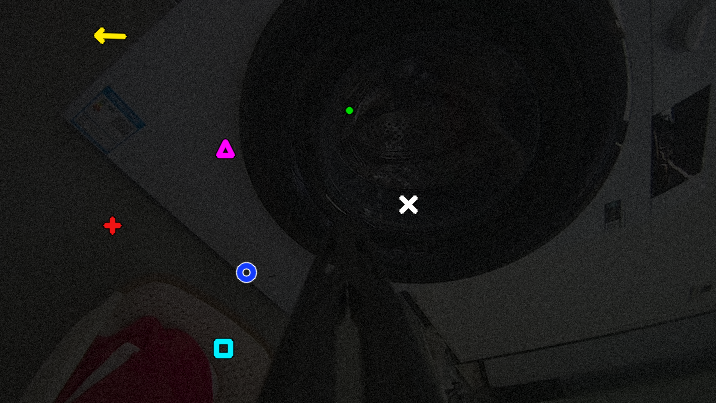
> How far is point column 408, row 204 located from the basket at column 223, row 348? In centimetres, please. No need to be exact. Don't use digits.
thirty-five centimetres
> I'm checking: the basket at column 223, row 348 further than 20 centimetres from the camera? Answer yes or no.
yes
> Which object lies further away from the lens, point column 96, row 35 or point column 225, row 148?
point column 96, row 35
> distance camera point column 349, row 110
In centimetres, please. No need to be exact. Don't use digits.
forty-two centimetres
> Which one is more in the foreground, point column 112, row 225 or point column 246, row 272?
point column 112, row 225
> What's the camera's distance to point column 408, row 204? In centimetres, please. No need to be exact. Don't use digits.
fifty-two centimetres
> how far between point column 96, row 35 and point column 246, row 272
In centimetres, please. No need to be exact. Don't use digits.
fifty-one centimetres
